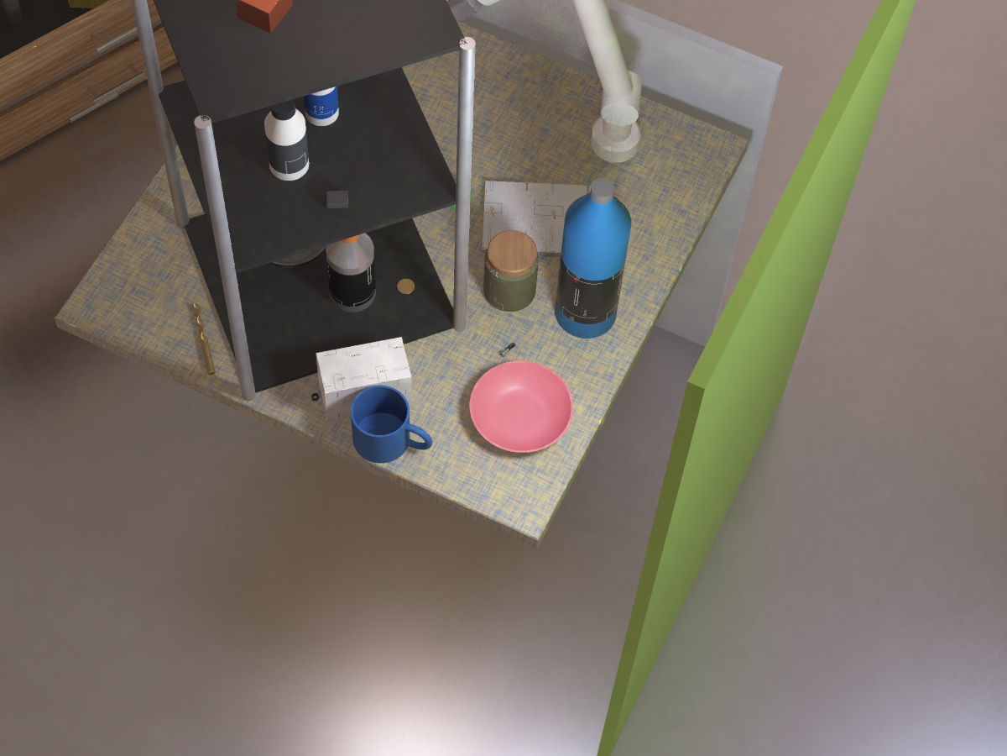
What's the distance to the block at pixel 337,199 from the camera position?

245 cm

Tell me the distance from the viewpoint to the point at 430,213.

284 cm

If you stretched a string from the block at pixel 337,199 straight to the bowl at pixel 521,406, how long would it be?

42 cm

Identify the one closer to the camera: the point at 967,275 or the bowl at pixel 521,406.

The bowl at pixel 521,406

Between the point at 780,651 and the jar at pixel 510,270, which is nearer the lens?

The jar at pixel 510,270

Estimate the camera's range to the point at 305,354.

271 cm

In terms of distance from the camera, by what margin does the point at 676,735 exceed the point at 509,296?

47 cm

